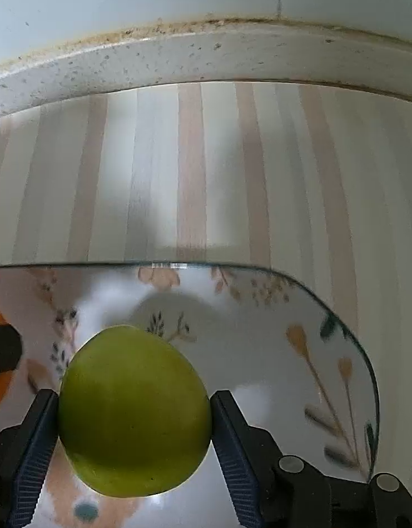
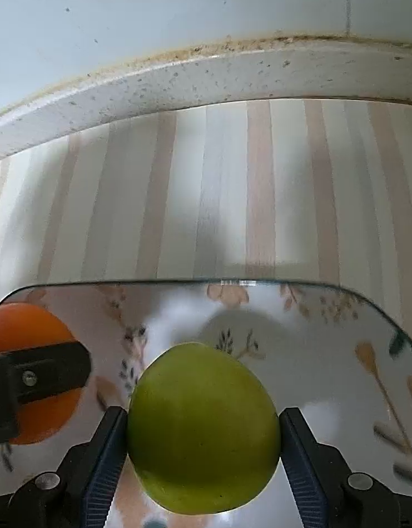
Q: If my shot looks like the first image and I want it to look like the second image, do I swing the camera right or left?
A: Left
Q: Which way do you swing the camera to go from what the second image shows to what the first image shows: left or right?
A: Right
